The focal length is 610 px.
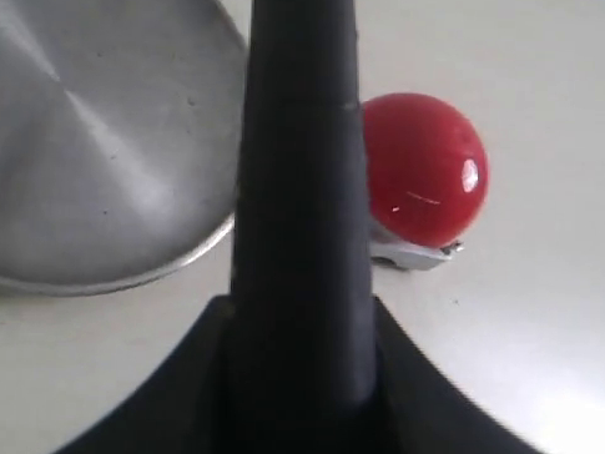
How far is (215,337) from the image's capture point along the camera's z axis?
9.2 centimetres

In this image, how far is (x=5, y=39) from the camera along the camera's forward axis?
26.7cm

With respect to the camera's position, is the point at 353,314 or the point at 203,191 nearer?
the point at 353,314

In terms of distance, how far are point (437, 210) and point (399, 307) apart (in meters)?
0.071

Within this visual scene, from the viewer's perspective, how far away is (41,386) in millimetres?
234

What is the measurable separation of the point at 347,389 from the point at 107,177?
21.9 cm

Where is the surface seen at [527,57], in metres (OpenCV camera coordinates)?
(0.203, -0.153, 0.550)

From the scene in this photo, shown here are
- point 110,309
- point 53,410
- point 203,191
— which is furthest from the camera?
point 203,191

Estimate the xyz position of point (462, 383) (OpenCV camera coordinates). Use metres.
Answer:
(0.091, 0.088, 0.362)

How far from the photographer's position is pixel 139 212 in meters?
0.276

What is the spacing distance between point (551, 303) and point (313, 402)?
0.405 metres

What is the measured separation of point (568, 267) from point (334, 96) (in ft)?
1.412

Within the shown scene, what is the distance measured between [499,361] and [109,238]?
25.1 cm

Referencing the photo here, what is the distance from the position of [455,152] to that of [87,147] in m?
0.178

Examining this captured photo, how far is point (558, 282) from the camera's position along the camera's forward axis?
0.456 m

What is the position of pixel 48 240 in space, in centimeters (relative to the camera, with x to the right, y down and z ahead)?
(-10.3, 0.5, 24.9)

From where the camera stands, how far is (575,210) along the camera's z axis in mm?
506

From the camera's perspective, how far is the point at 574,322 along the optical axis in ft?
1.474

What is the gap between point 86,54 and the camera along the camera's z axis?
0.289 m

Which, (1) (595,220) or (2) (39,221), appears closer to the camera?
(2) (39,221)

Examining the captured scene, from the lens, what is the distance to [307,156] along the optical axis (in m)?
0.085

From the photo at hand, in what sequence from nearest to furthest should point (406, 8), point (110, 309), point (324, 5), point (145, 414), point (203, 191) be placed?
point (145, 414), point (324, 5), point (110, 309), point (203, 191), point (406, 8)

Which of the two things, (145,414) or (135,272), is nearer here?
(145,414)
